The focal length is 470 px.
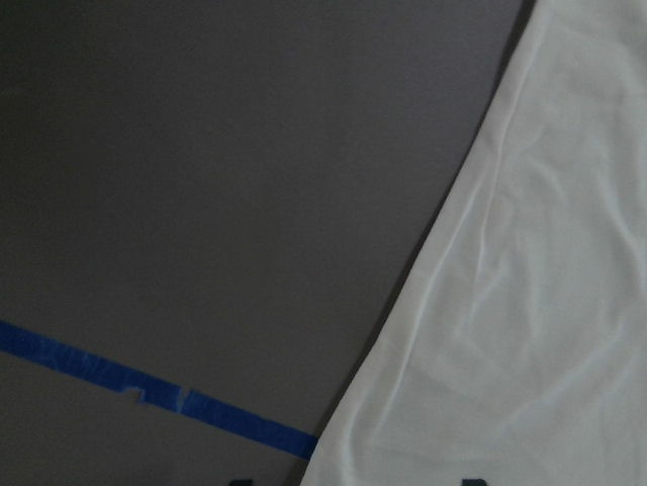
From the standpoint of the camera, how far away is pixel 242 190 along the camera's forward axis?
0.556 feet

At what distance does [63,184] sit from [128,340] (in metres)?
0.058

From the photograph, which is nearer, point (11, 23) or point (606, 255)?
point (11, 23)

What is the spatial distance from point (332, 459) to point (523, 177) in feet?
0.452

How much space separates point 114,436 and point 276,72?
144mm

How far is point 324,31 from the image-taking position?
167 millimetres

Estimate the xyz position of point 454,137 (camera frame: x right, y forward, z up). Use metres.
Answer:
(0.051, 0.183, 0.042)

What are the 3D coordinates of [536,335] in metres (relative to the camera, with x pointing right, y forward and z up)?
(0.092, 0.203, -0.039)

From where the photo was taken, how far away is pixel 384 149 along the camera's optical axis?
17.8 centimetres

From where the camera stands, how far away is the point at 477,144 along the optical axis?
0.608ft

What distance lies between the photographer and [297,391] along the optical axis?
18.5 cm

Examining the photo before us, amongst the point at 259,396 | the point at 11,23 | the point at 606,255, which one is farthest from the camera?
the point at 606,255

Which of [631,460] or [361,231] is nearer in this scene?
[361,231]

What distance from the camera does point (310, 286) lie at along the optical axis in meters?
0.180

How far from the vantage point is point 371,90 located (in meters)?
0.174

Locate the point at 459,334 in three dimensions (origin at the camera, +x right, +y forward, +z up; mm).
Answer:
(56, 195, -37)

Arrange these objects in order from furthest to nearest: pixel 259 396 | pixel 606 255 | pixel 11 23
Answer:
pixel 606 255, pixel 259 396, pixel 11 23

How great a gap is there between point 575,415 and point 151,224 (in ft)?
0.657

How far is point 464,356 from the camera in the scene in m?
0.197

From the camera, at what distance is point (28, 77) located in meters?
0.150

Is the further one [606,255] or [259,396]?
[606,255]

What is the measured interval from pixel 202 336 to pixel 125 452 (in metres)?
0.051

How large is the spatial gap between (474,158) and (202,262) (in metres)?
0.112
